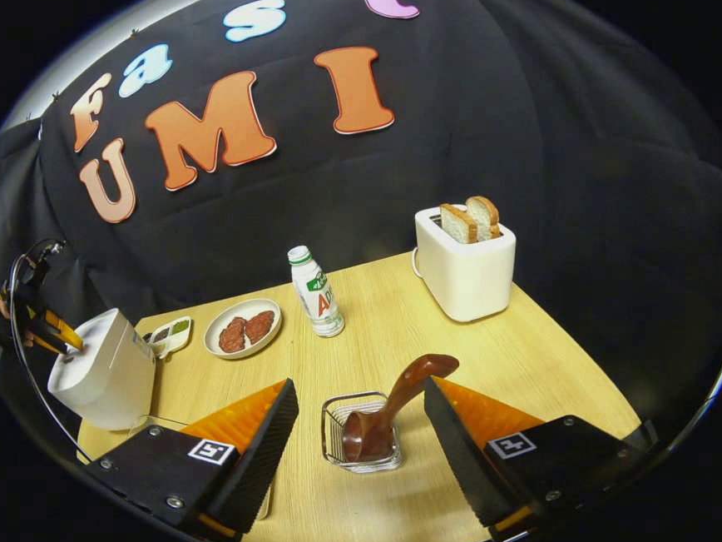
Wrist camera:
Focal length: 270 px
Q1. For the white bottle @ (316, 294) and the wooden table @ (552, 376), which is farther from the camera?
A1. white bottle

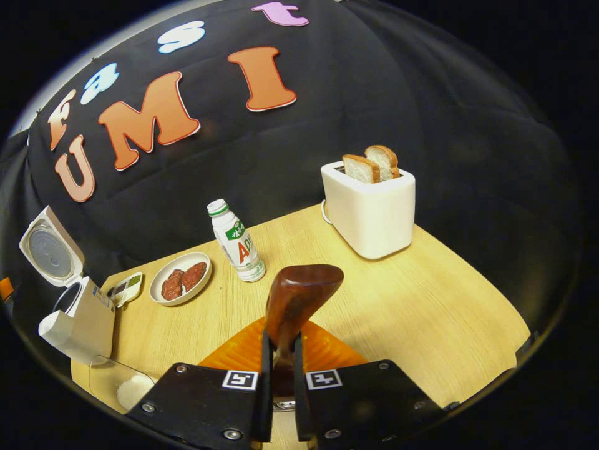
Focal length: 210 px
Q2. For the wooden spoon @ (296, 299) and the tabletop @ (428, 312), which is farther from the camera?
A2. tabletop

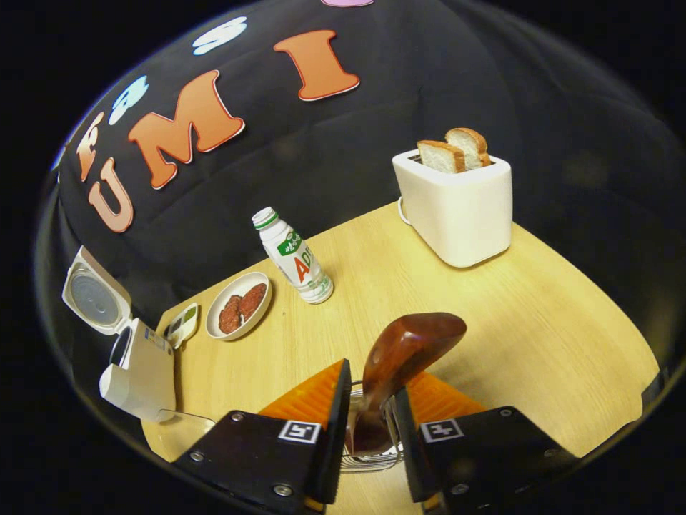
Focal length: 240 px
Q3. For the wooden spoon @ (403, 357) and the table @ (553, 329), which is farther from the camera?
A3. table

